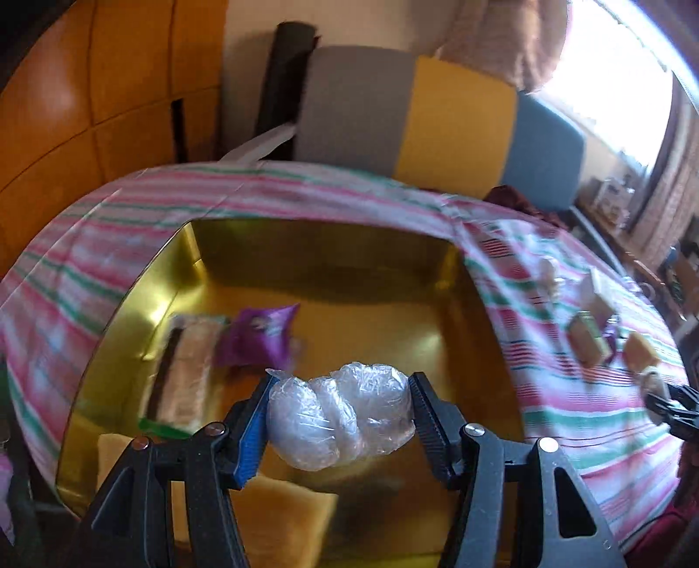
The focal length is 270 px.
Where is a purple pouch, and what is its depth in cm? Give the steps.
Location: (258, 339)
Edges: (255, 367), (258, 308)
Span in pixels = √((258 - 255)² + (367 - 308)²) = 59 px
Real span ≈ 4.1 cm
Depth = focal length × real span / span in pixels = 270 × 4.1 / 59 = 18.8 cm
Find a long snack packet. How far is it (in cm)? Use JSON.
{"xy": [184, 372], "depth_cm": 15.9}
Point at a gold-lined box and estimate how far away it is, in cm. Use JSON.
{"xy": [446, 267], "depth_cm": 25.3}
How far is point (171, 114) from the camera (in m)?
0.672
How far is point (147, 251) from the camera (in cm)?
26.9
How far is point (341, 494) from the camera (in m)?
0.138
